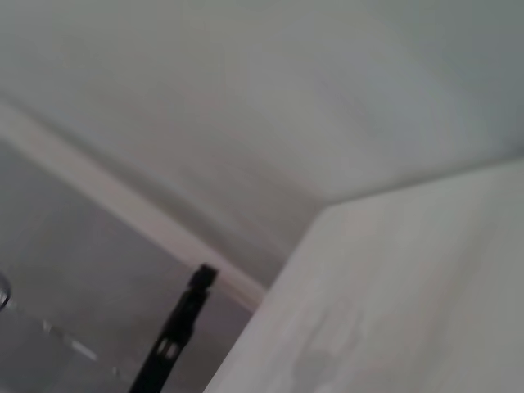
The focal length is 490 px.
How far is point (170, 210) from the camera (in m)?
1.399
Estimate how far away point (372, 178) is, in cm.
66.3
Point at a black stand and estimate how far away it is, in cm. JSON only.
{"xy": [177, 332], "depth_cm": 37.5}
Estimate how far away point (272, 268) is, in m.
1.308
